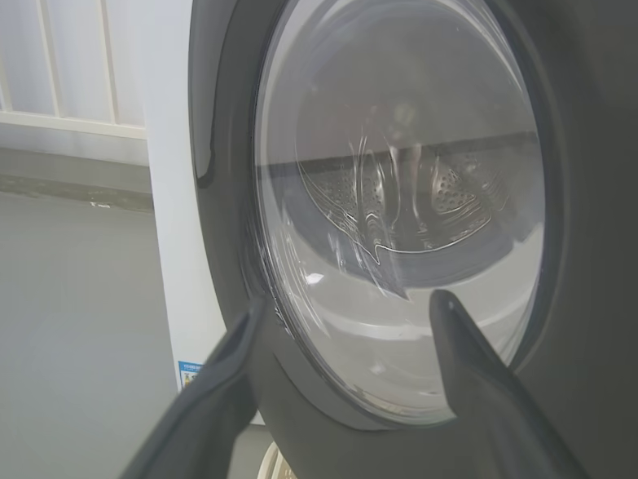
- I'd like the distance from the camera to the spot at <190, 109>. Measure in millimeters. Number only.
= 398
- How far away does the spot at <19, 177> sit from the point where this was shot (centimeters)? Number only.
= 121.0
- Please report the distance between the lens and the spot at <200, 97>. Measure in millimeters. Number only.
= 377
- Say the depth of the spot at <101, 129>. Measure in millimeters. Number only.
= 1164
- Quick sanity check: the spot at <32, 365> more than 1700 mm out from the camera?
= No
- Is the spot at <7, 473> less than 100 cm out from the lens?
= Yes
